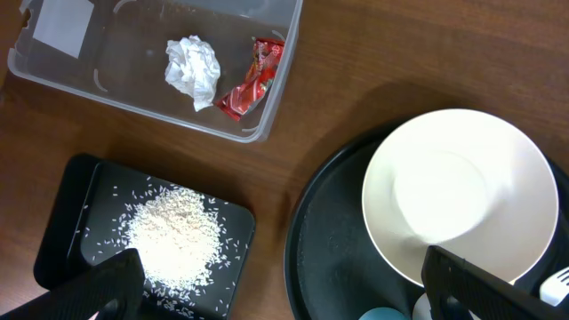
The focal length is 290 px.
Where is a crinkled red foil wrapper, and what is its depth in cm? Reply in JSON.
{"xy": [236, 103], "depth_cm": 37.0}
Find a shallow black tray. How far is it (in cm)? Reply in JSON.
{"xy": [344, 283], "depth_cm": 37.0}
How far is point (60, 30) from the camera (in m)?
0.377
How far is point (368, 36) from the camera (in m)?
0.388
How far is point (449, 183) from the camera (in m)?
0.360
